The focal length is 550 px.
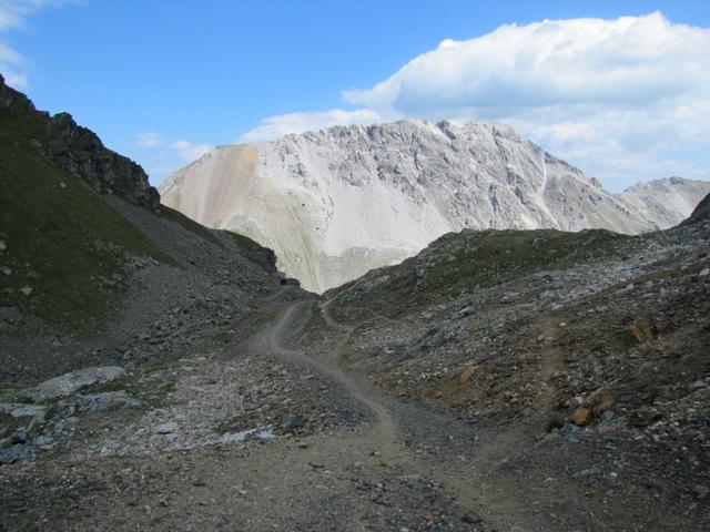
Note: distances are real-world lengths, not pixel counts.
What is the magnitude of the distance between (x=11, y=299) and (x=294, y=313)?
28144mm

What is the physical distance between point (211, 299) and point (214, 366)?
25167 mm

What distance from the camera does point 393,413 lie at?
954 inches

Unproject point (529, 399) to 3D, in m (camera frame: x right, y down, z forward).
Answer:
(6.82, 5.22, 21.41)

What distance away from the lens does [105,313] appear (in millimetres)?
51594

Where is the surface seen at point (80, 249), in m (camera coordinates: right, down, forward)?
(-29.33, -1.72, 58.59)

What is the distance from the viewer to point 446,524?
13.8m

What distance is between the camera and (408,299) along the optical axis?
4844 centimetres

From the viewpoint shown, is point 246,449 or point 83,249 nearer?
point 246,449

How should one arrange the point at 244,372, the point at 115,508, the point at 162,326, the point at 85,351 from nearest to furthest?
the point at 115,508, the point at 244,372, the point at 85,351, the point at 162,326

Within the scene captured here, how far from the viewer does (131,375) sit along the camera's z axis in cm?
3750

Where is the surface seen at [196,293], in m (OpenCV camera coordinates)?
(-18.88, 3.25, 65.50)

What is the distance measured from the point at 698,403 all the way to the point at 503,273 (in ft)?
101

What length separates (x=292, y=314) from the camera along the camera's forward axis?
63.2m

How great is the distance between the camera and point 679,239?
140 feet

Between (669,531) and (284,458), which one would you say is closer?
(669,531)

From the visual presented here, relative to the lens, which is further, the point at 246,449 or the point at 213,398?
the point at 213,398

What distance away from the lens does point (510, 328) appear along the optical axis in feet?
93.4

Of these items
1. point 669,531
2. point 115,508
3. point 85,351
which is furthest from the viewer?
point 85,351

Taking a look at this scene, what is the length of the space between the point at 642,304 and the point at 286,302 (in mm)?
59159

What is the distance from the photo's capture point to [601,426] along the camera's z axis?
661 inches

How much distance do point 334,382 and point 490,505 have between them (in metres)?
15.8

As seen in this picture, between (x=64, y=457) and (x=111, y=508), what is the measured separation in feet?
35.9
